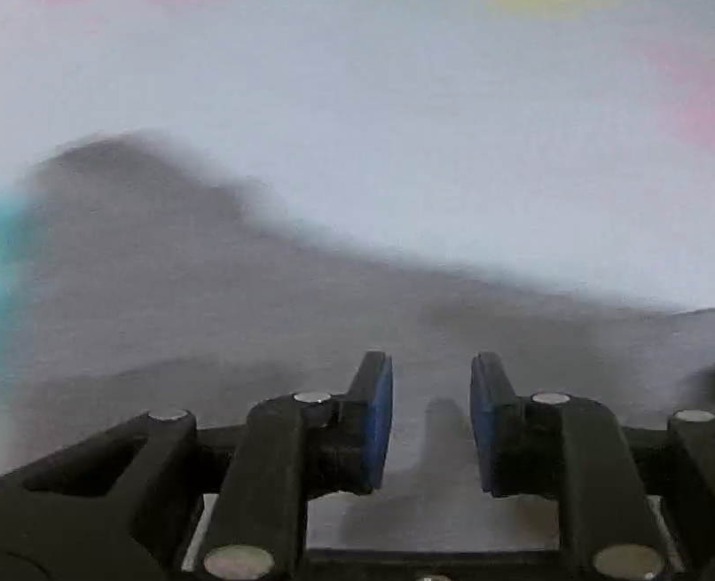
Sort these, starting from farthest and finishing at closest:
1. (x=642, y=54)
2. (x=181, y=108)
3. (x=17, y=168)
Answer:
(x=642, y=54) → (x=181, y=108) → (x=17, y=168)

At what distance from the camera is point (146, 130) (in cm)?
37.5

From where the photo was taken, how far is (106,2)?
43.1 centimetres

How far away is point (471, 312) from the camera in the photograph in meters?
0.341

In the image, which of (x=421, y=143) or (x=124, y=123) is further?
(x=421, y=143)

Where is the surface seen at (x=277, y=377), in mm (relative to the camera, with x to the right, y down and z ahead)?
(-35, 38, 285)

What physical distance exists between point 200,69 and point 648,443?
399mm

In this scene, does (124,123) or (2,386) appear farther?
(124,123)

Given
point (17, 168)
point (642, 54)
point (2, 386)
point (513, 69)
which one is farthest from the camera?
point (642, 54)

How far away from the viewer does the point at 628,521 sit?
0.223ft

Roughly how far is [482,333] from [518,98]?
0.256 m

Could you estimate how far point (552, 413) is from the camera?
0.103 meters

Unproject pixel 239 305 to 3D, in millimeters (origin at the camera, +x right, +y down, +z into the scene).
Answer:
(-53, 7, 297)

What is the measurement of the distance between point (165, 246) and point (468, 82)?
305mm

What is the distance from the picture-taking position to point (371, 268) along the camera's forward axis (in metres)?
0.335

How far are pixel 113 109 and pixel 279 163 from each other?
10.9cm

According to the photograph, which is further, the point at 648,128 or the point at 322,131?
the point at 648,128

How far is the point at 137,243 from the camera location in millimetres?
294

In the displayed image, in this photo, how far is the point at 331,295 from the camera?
31.7cm

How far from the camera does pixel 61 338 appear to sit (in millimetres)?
259

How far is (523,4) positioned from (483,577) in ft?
2.112

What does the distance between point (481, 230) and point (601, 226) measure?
0.335ft

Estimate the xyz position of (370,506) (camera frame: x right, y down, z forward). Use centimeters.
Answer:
(0.4, 8.7, 25.9)
